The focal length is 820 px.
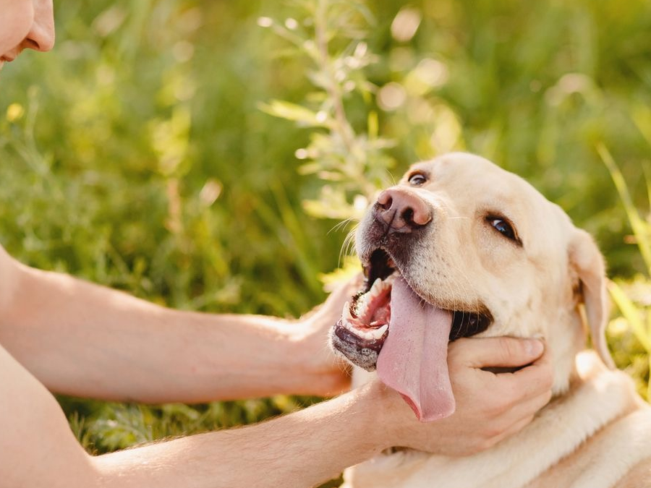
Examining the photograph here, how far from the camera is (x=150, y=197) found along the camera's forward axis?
176 inches

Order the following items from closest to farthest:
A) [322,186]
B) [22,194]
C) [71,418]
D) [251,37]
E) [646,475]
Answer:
[646,475] < [71,418] < [22,194] < [322,186] < [251,37]

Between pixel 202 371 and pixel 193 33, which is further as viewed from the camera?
pixel 193 33

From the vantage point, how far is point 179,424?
3408 mm

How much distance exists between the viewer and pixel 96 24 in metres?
5.84

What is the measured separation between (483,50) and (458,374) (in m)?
3.91

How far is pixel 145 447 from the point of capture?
253 centimetres

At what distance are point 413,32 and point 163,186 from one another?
248 centimetres

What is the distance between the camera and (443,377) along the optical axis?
2.53 metres

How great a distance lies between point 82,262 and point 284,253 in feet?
3.72

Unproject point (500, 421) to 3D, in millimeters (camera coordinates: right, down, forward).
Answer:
(561, 571, 2618)

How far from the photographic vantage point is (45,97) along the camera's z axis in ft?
15.4

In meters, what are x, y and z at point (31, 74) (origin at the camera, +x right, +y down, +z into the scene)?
(-1.73, -1.00, 4.82)

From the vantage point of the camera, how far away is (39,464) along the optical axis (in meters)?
2.16

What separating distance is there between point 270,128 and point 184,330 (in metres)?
2.05

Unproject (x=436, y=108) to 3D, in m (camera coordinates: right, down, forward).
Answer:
(0.76, -0.93, 5.61)

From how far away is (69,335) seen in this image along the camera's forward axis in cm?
321

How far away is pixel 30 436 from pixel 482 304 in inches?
56.7

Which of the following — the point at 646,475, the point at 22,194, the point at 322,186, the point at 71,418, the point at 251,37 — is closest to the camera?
the point at 646,475

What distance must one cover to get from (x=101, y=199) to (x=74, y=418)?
1592 mm

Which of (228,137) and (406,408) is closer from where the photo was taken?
(406,408)

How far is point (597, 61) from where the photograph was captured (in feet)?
19.7

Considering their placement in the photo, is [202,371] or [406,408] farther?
[202,371]
